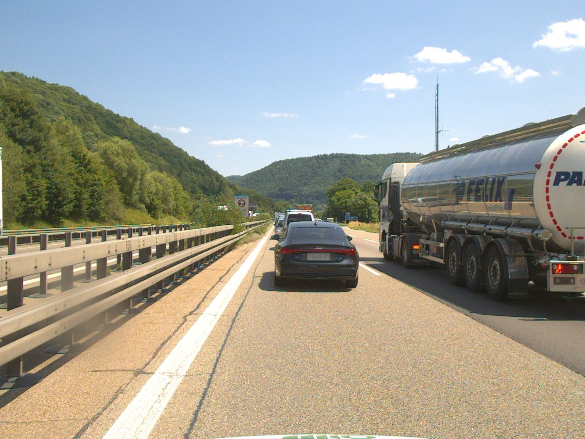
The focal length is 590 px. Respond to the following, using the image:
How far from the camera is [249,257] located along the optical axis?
2261cm

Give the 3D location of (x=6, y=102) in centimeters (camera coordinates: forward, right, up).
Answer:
(5732, -2771, 1082)

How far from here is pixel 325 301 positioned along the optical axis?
1085cm

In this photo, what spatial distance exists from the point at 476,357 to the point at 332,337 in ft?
6.13

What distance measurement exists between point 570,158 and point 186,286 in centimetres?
791

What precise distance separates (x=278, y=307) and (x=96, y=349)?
3.77m

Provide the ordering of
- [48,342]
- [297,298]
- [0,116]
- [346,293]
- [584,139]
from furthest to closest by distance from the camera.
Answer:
[0,116] > [346,293] > [297,298] > [584,139] > [48,342]

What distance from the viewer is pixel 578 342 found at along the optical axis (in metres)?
7.45

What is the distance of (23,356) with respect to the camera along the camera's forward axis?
4465 millimetres

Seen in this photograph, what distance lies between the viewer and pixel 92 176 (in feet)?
247

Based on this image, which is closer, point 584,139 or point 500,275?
point 584,139

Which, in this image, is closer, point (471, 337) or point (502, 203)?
point (471, 337)

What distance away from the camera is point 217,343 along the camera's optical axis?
7.20m

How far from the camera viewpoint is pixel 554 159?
9594mm

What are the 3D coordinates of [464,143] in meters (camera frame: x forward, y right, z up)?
(15.84, 4.63, 1.96)

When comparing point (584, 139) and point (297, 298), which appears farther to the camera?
point (297, 298)

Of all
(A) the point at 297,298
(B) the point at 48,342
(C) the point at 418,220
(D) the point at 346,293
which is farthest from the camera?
(C) the point at 418,220

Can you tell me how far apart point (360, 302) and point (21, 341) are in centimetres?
703

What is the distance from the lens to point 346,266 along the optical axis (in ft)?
39.6

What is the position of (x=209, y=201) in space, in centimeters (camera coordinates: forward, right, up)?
(2866, -401, 83)

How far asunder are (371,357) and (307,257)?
5.59m

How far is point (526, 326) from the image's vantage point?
27.9 feet

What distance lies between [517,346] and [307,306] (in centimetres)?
397
